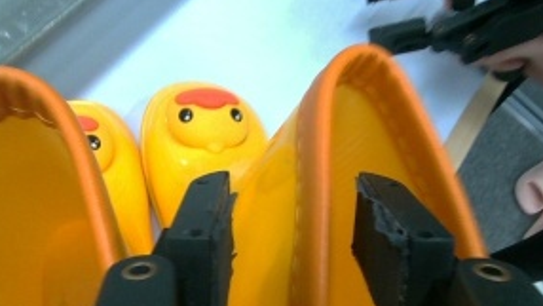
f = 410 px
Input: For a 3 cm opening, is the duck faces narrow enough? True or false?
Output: false
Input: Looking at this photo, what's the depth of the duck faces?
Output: The duck faces sits about 23.2 cm away.
